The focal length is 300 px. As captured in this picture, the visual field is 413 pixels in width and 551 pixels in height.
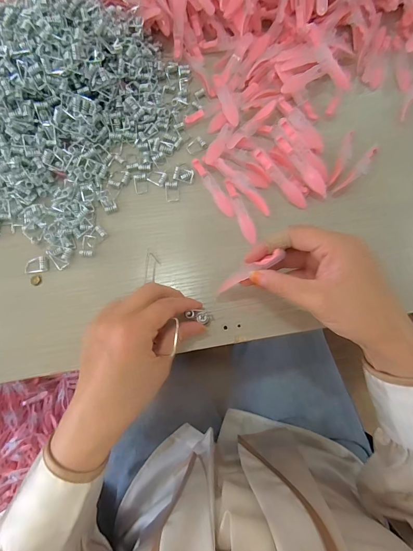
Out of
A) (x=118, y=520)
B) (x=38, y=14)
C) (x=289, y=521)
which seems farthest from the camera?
(x=118, y=520)

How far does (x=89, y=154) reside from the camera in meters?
0.33

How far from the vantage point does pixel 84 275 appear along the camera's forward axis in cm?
30.5

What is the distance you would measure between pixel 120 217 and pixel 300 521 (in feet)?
1.01

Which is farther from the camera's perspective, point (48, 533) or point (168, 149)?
point (168, 149)

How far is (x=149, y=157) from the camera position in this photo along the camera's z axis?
0.33 meters

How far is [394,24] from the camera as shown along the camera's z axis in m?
0.39

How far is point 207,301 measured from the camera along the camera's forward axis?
296mm

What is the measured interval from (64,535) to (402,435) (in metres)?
0.28

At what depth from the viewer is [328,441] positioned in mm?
416

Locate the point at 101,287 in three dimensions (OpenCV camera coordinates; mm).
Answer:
(-104, 12, 298)

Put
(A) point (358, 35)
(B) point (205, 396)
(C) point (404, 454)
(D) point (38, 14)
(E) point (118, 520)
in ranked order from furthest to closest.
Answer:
(B) point (205, 396) > (E) point (118, 520) > (A) point (358, 35) > (D) point (38, 14) > (C) point (404, 454)

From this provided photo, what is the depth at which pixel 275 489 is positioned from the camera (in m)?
0.25

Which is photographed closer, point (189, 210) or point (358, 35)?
point (189, 210)

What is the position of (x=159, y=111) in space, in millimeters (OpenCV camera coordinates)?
(-54, -187, 342)

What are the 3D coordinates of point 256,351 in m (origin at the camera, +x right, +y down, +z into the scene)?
(0.082, 0.125, 0.494)

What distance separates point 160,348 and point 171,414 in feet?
0.90

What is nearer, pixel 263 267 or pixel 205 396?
pixel 263 267

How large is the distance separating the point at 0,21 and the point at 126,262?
11.02 inches

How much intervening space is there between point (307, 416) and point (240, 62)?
0.47 metres

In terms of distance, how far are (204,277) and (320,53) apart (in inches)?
11.20

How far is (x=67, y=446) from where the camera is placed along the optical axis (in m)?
0.22

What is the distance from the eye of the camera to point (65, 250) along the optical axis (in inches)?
12.05
